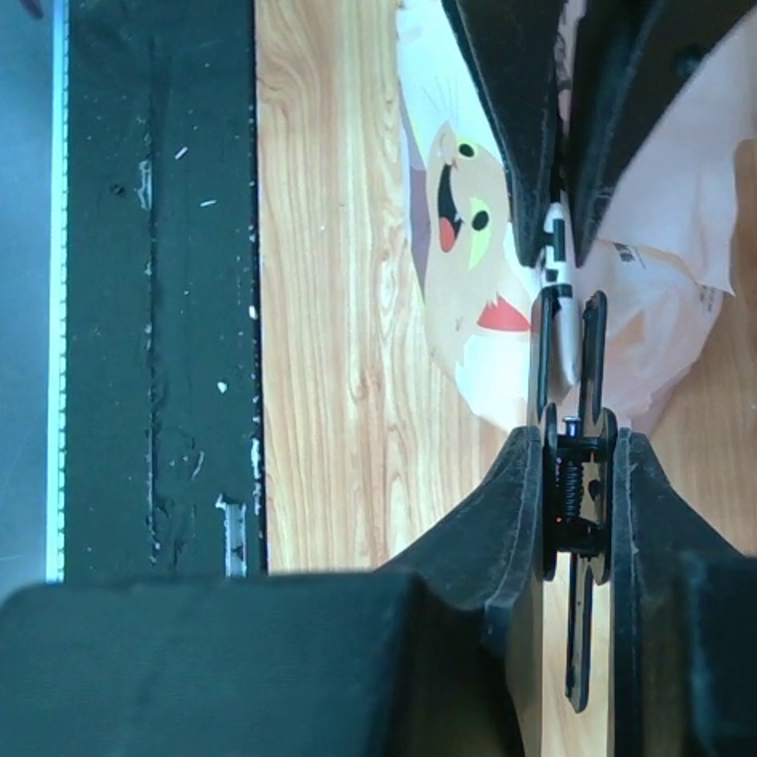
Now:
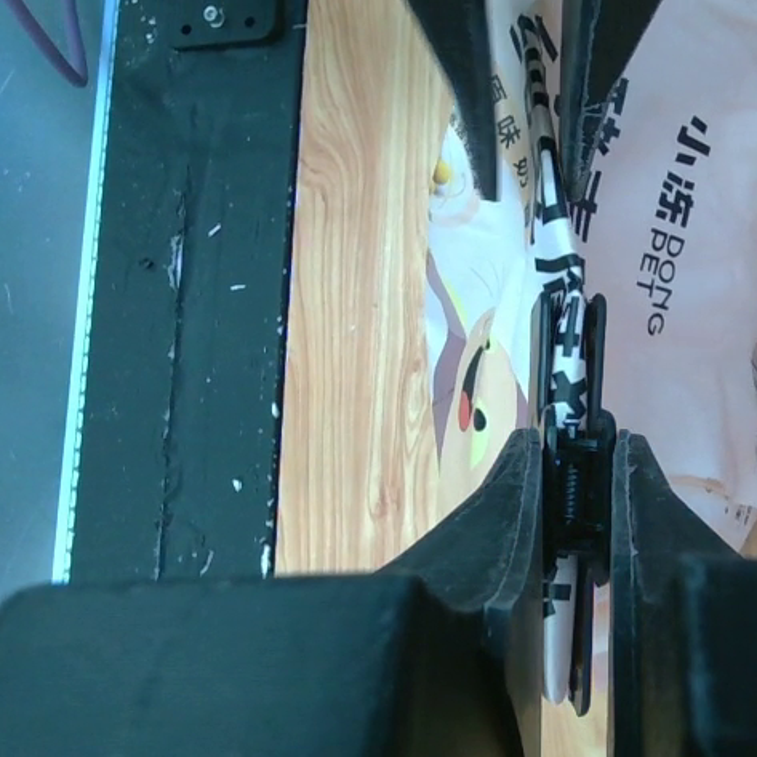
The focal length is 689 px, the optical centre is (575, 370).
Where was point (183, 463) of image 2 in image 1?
[167, 372]
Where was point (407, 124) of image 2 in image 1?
[358, 35]
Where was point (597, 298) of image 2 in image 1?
moved
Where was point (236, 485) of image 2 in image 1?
[221, 387]
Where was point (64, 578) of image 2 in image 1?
[59, 496]
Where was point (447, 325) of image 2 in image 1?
[407, 162]
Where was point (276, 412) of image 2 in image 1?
[254, 314]
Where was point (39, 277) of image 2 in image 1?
[11, 215]
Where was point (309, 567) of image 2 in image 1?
[298, 455]
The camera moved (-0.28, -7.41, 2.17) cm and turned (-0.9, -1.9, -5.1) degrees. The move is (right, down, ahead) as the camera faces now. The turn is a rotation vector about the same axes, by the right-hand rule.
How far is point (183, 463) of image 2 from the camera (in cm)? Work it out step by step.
Same point in image 1: (167, 372)
Lens distortion: small
Corrected for the turn = (167, 372) rotated by (0.9, 1.9, 5.1) degrees = (199, 327)
Shift in y = 327 − 463 = -136 px
Pixels from centre = 327 − 370 = -43 px
Depth = (focal length × move down − pixels from centre × move ahead) ÷ shift = (689 × (-7.41) − (-43) × 2.17) ÷ (-136) = (-5105.49 − (-93.31)) ÷ (-136) = -5012.18 ÷ (-136) = 36.9 cm
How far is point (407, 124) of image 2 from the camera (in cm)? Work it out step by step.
Same point in image 1: (358, 35)
Lens distortion: small
Corrected for the turn = (358, 35) rotated by (0.9, 1.9, 5.1) degrees = (412, 8)
Shift in y = 8 − 124 = -116 px
Pixels from centre = 8 − 370 = -362 px
Depth = (focal length × move down − pixels from centre × move ahead) ÷ shift = (689 × (-7.41) − (-362) × 2.17) ÷ (-116) = (-5105.49 − (-785.54)) ÷ (-116) = -4319.95 ÷ (-116) = 37.2 cm
